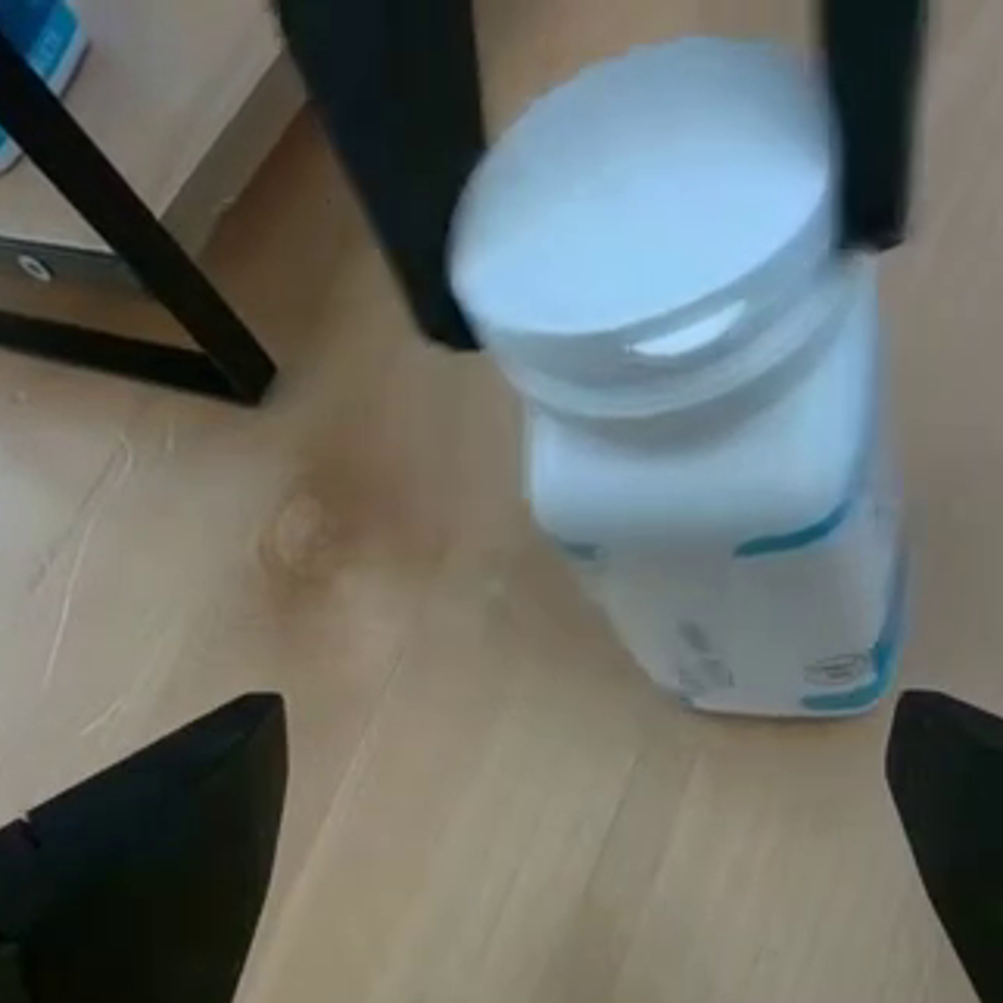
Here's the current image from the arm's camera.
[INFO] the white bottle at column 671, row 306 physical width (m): 0.04
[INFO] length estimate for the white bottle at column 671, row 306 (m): 0.09
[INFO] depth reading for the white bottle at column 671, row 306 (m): 0.09
